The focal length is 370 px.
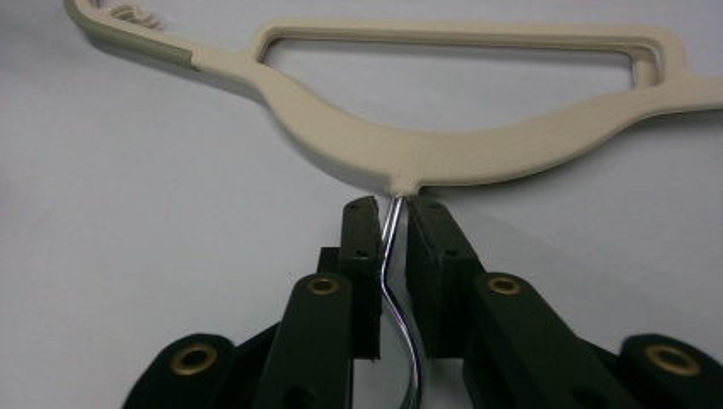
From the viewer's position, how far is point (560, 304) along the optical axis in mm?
97

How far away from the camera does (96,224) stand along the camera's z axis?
136 mm

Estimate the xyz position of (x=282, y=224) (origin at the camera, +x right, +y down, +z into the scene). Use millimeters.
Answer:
(-26, 7, 122)

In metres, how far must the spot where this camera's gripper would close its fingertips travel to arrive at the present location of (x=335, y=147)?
0.033

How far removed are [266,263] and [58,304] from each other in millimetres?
73

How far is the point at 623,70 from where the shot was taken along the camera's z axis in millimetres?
127

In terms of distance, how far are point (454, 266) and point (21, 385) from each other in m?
0.135

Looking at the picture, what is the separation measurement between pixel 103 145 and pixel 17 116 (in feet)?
0.188

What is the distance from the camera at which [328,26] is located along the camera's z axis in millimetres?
157

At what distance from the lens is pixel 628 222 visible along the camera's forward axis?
0.103m

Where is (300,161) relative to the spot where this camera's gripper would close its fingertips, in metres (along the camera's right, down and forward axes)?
(-0.030, -0.022, 0.021)

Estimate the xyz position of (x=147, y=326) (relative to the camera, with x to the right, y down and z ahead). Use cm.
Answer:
(-6.6, 3.8, 11.4)

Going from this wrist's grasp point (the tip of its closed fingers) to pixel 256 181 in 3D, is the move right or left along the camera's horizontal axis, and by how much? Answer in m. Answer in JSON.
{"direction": "left", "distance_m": 0.046}

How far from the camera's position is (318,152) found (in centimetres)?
12.7

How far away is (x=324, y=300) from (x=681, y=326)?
9.0 centimetres

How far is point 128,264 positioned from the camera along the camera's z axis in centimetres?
12.5

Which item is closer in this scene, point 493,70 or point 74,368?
point 74,368

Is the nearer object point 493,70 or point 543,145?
point 543,145

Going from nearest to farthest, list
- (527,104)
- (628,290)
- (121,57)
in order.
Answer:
(628,290) → (527,104) → (121,57)

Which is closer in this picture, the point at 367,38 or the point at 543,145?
the point at 543,145

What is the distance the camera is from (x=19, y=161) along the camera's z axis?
0.158m

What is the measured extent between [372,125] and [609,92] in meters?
0.080

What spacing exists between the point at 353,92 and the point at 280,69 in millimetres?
37

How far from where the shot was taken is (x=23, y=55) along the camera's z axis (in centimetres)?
19.4

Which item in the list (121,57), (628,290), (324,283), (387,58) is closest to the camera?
(324,283)

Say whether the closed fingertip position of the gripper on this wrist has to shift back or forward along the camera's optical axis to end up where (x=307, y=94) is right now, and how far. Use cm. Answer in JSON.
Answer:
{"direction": "forward", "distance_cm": 2.6}

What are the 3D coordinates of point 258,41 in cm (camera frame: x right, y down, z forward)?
(-4.5, -7.1, 16.1)
